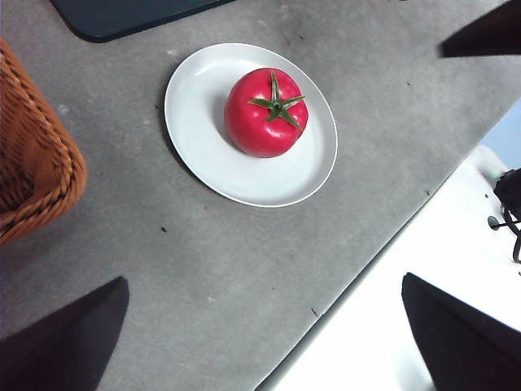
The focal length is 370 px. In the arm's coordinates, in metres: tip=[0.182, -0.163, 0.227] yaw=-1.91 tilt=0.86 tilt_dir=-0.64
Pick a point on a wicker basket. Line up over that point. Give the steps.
Wicker basket: pixel (42, 163)
Where the gripper would land: (185, 339)
Offset right in the image ≈ -0.119 m
Offset up in the image ≈ 0.111 m
Image right, in the arm's axes = (cos(yaw), sin(yaw)) = (cos(-1.91), sin(-1.91)) = (-0.333, -0.943)
Image up, in the arm's axes = (-sin(yaw), cos(yaw)) = (0.943, -0.333)
Move = offset right × image right + offset up × image up = -0.119 × (-0.333, -0.943) + 0.111 × (0.943, -0.333) = (0.144, 0.075) m
New position = tip + move = (0.182, -0.163) + (0.144, 0.075) = (0.326, -0.088) m
Length of the move = √(0.144² + 0.075²) = 0.162 m
Lined up to begin with (within 0.02 m)? 0.162 ≥ 0.02, so no
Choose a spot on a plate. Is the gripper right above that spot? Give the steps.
Plate: pixel (281, 181)
Where the gripper would land: (185, 339)
Offset right in the image ≈ 0.083 m
Offset up in the image ≈ 0.155 m
Image right, in the arm's axes = (cos(yaw), sin(yaw)) = (cos(-1.91), sin(-1.91)) = (-0.333, -0.943)
Image up, in the arm's axes = (-sin(yaw), cos(yaw)) = (0.943, -0.333)
Move = offset right × image right + offset up × image up = 0.083 × (-0.333, -0.943) + 0.155 × (0.943, -0.333) = (0.119, -0.130) m
New position = tip + move = (0.182, -0.163) + (0.119, -0.130) = (0.301, -0.293) m
Length of the move = √(0.119² + (-0.130)²) = 0.176 m
Lined up (within 0.02 m)? 0.176 ≥ 0.02, so no
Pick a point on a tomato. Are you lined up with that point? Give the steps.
Tomato: pixel (264, 109)
Where the gripper would land: (185, 339)
Offset right in the image ≈ 0.044 m
Offset up in the image ≈ 0.190 m
Image right, in the arm's axes = (cos(yaw), sin(yaw)) = (cos(-1.91), sin(-1.91)) = (-0.333, -0.943)
Image up, in the arm's axes = (-sin(yaw), cos(yaw)) = (0.943, -0.333)
Move = offset right × image right + offset up × image up = 0.044 × (-0.333, -0.943) + 0.190 × (0.943, -0.333) = (0.165, -0.105) m
New position = tip + move = (0.182, -0.163) + (0.165, -0.105) = (0.347, -0.268) m
Length of the move = √(0.165² + (-0.105)²) = 0.196 m
Lined up (within 0.02 m)? 0.196 ≥ 0.02, so no
